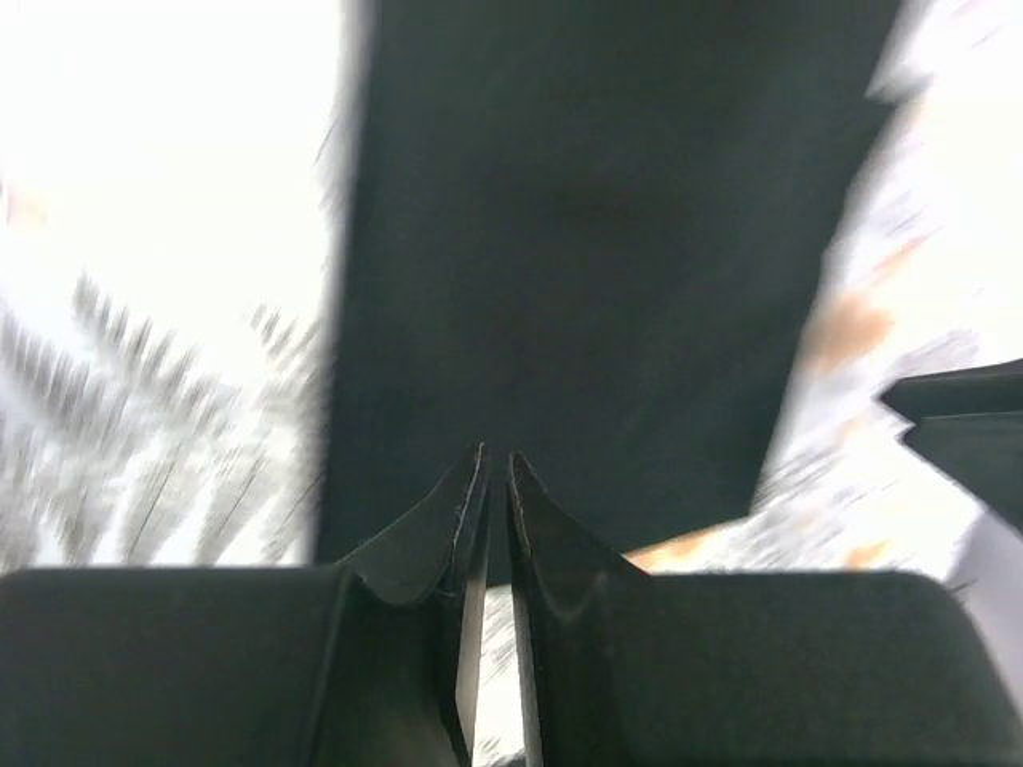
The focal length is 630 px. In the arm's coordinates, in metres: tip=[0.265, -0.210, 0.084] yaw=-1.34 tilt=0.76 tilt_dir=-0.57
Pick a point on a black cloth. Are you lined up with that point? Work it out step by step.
Black cloth: at (601, 184)
Where the gripper would land if lowered straight down: (372, 378)
Error right in the picture ~ 0.088 m
Error up in the picture ~ 0.058 m
Picture right, in the arm's axes = (cos(yaw), sin(yaw)) = (cos(-1.34), sin(-1.34)) = (0.229, -0.973)
Picture up, in the arm's axes = (-sin(yaw), cos(yaw)) = (0.973, 0.229)
Move = error right * picture right + error up * picture up = 0.088 * (0.229, -0.973) + 0.058 * (0.973, 0.229) = (0.077, -0.072) m
Target = tip + move = (0.265, -0.210) + (0.077, -0.072) = (0.342, -0.282) m
Length of the move = sqrt(0.077**2 + (-0.072)**2) = 0.105 m
Lined up (within 0.02 m)? 0.105 >= 0.02, so no
